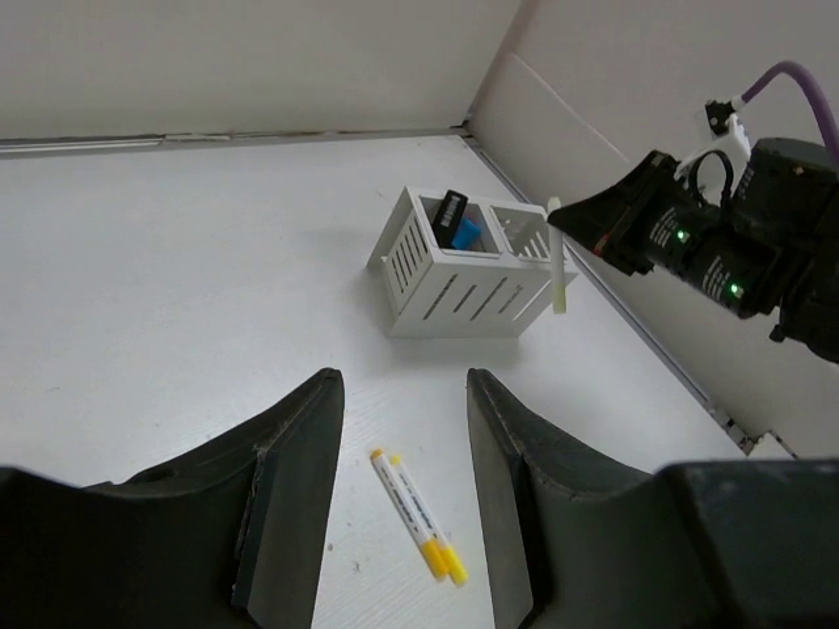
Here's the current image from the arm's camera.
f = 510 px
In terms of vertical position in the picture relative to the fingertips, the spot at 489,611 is further down.
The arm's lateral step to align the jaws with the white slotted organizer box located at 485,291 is 7 cm right.
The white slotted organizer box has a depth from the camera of 54 cm.
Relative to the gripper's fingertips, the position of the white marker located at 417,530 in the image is lower.
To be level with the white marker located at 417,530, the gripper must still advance 6 cm.
